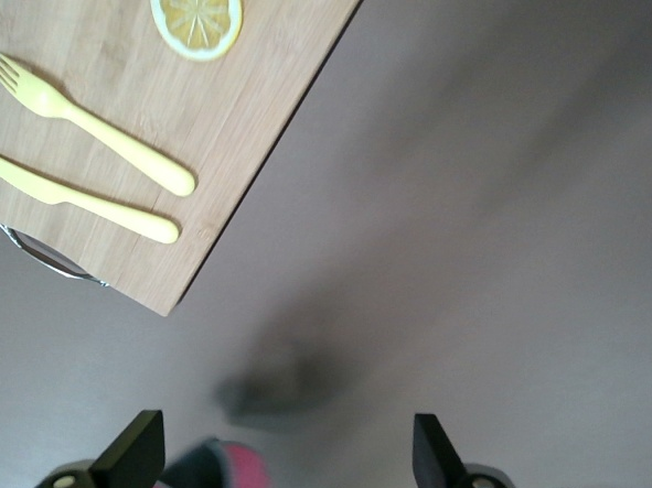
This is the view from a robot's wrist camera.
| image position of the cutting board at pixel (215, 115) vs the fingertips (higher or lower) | higher |
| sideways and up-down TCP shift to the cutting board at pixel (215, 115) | left: 6 cm, up: 15 cm |
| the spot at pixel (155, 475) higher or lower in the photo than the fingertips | lower |
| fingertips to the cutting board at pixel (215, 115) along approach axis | 16 cm |
